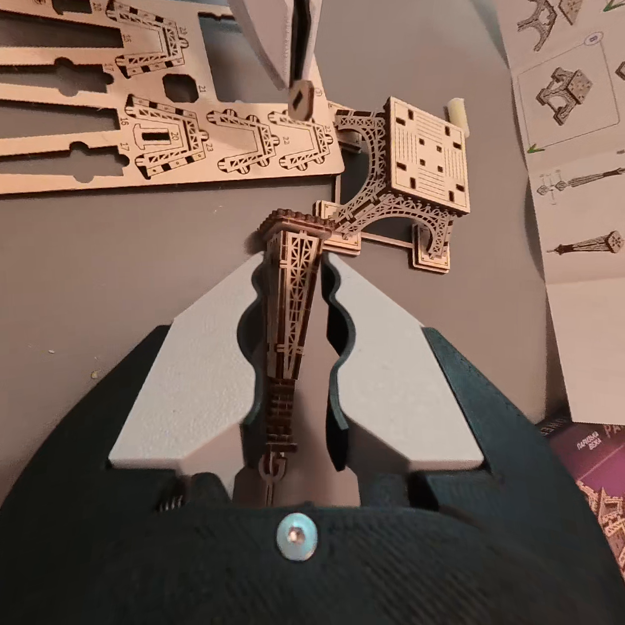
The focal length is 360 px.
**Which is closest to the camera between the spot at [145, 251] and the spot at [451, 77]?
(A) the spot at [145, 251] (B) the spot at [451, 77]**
A

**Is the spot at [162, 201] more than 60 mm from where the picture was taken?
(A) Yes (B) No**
A

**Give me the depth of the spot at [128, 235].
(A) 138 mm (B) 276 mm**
A

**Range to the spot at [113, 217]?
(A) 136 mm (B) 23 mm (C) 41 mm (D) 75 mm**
A

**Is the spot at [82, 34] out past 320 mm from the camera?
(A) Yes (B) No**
B

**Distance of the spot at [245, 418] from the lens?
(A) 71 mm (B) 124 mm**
A

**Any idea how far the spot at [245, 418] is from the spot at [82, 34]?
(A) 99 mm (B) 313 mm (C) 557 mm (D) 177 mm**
D

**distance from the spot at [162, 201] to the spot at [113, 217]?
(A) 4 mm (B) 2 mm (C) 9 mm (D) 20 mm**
D

